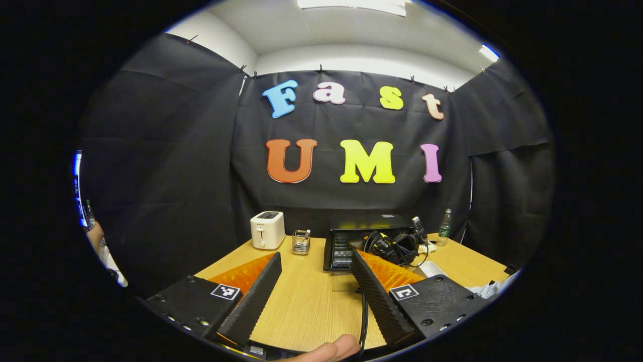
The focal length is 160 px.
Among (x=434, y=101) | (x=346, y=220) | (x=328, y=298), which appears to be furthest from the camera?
(x=434, y=101)

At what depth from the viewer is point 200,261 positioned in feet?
1.943

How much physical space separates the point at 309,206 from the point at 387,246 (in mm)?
597

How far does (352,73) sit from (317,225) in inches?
50.73

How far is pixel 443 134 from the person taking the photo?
0.843 m

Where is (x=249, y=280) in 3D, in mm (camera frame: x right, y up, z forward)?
(-49, -76, 85)

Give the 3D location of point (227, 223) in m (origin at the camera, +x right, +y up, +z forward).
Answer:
(-0.553, -0.269, 0.826)

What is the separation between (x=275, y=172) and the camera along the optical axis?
0.925 meters

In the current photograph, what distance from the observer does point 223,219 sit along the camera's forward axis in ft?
2.629

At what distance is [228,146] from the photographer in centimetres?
85.6

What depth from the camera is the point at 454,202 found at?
848 mm

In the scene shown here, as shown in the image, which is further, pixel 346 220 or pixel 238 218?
pixel 238 218

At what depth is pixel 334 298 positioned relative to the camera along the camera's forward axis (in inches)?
12.84

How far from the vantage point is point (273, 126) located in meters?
0.949

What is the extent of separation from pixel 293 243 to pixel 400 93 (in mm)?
1324

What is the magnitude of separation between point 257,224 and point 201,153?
535 mm

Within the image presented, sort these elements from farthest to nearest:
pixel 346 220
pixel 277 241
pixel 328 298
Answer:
pixel 277 241
pixel 346 220
pixel 328 298

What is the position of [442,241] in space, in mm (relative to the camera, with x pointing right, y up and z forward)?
(600, -317, 557)

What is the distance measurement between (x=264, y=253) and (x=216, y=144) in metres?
0.715

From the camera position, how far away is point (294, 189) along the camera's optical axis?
0.915 m

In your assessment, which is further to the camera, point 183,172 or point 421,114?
point 421,114

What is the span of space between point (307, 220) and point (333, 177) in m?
0.320

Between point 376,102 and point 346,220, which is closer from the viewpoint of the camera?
point 346,220
